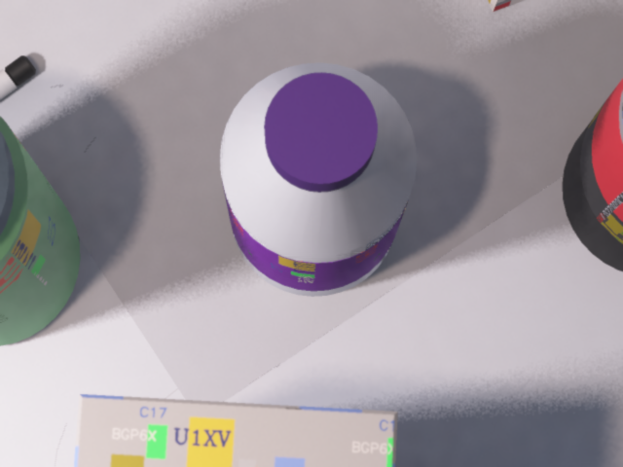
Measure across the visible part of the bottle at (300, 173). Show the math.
Physical size ≈ 5.5 cm
Edges: (221, 147), (405, 209)
Size in pixels = √((405 − 221)² + (209 − 147)²) = 194 px
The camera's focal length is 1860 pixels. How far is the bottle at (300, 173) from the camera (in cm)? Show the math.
Depth = focal length × physical size / size in pixels = 1860 × 5.5 / 194 = 52.7 cm
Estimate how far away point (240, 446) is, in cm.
39.6
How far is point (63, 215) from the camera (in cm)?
57.9
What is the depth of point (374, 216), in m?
0.521
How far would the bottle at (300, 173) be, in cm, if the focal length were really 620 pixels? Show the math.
Depth = focal length × physical size / size in pixels = 620 × 5.5 / 194 = 17.6 cm
